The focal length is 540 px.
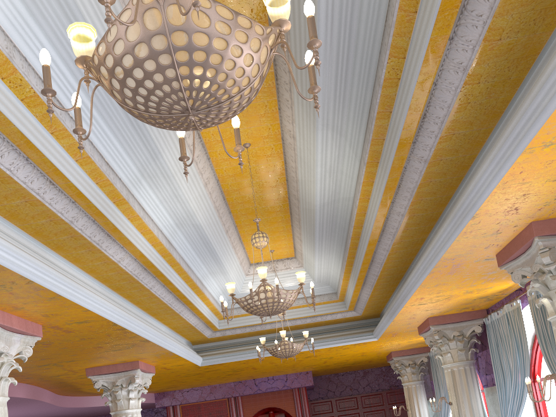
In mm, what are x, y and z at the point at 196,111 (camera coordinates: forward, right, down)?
(2281, -320, -362)

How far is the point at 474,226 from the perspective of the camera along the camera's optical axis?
530 centimetres

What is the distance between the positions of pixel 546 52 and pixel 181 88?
2.83 m

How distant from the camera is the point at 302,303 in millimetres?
11343

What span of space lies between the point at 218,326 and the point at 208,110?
9.58 m

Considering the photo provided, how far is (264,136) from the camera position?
21.8ft

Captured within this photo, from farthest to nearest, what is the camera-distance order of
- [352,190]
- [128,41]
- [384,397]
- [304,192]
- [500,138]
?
[384,397] > [304,192] > [352,190] > [500,138] > [128,41]

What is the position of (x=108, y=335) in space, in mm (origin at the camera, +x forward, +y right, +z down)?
(7417, -2391, 1738)

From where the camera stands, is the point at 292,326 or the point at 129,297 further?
the point at 292,326

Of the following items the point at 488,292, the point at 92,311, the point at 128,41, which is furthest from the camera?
the point at 488,292

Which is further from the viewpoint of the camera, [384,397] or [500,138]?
[384,397]

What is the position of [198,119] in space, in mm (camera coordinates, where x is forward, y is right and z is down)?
(2353, -323, -345)

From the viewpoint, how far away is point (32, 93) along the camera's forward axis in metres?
4.03

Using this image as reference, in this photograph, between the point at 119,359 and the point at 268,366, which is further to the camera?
the point at 268,366

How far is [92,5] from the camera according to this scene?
4043mm

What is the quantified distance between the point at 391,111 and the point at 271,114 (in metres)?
1.73

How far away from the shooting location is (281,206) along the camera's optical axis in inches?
337

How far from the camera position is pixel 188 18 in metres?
2.06

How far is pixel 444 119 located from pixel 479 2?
116 centimetres

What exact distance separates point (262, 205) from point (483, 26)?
16.8 feet

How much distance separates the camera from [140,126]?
5.20m

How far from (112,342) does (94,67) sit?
6.45 metres

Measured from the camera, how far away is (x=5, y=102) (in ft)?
12.7
